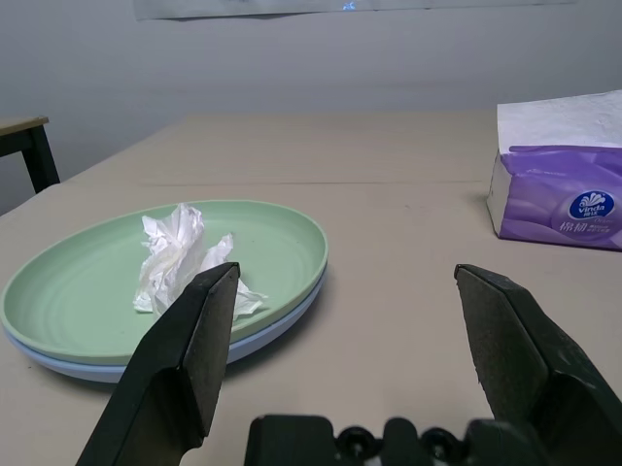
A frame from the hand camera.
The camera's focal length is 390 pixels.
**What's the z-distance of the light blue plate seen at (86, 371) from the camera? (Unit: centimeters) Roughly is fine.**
17 centimeters

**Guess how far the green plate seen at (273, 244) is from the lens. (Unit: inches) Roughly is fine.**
11 inches

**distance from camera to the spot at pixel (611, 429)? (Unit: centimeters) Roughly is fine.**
6 centimeters

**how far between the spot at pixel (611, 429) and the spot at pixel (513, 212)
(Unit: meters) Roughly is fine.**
0.27 meters

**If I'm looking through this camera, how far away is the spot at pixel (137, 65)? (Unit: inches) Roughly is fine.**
51 inches

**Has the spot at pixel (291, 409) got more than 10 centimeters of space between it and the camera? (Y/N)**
Y

